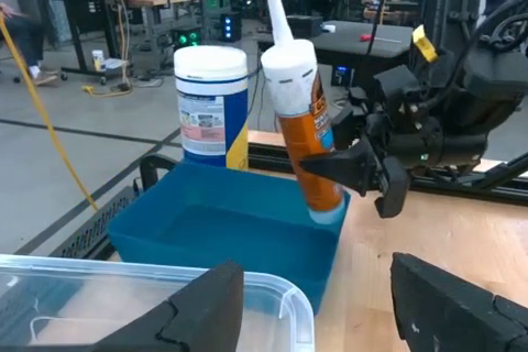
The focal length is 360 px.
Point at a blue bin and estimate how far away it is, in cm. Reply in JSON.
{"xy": [218, 215], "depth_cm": 52.1}
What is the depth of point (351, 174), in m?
0.37
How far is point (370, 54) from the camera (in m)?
0.95
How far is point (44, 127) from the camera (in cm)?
291.7
